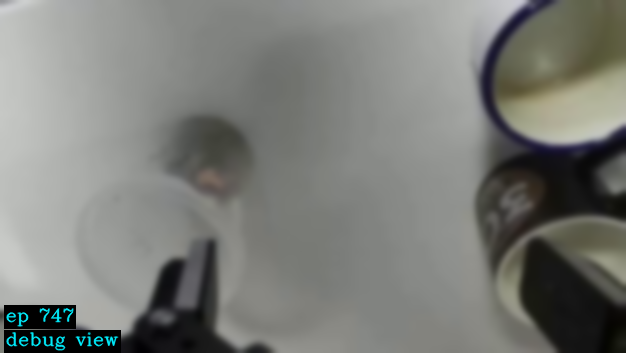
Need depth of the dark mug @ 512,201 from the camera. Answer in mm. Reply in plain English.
From the look of it, the dark mug @ 512,201 is 384 mm from the camera.
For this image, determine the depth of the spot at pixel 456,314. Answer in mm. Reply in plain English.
The spot at pixel 456,314 sits 503 mm from the camera.
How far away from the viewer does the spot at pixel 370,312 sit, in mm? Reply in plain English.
From where the picture was taken, the spot at pixel 370,312 is about 511 mm away.
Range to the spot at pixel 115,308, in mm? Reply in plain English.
From the viewpoint of this photo, the spot at pixel 115,308 is 535 mm away.
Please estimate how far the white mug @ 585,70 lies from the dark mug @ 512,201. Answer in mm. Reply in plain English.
The white mug @ 585,70 and the dark mug @ 512,201 sit about 96 mm from each other.
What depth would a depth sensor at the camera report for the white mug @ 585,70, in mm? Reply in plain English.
The camera sees the white mug @ 585,70 at a depth of 382 mm.
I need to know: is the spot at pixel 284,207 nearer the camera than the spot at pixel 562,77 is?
no
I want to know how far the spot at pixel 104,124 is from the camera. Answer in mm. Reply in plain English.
Seen from the camera, the spot at pixel 104,124 lies at a depth of 435 mm.
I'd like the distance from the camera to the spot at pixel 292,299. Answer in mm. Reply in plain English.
From where the picture was taken, the spot at pixel 292,299 is about 511 mm away.
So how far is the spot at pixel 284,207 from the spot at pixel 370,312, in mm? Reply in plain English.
Between the spot at pixel 284,207 and the spot at pixel 370,312, the distance is 132 mm.
